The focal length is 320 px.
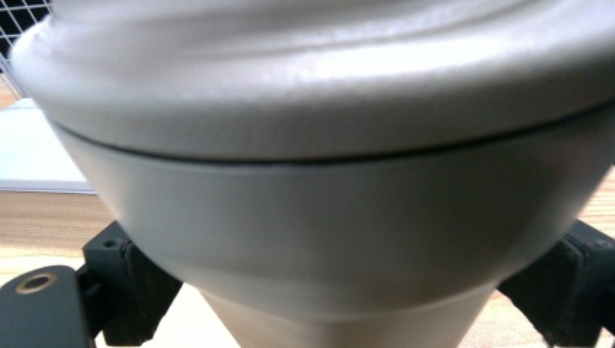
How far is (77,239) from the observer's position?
0.678 feet
